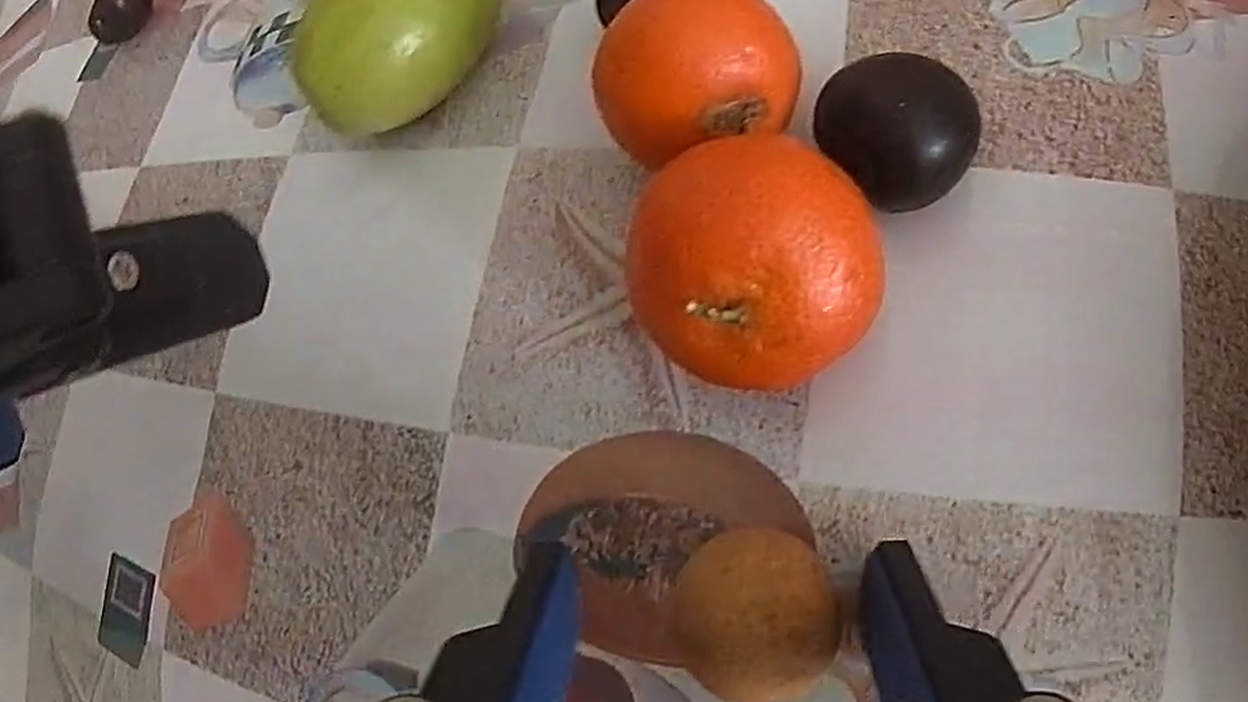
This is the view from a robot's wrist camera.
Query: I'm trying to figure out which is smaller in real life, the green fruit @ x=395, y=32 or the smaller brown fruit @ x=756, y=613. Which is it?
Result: The smaller brown fruit.
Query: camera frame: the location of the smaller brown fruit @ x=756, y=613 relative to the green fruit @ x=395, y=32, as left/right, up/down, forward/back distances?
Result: Right 0.070 meters, down 0.102 meters, back 0.035 meters.
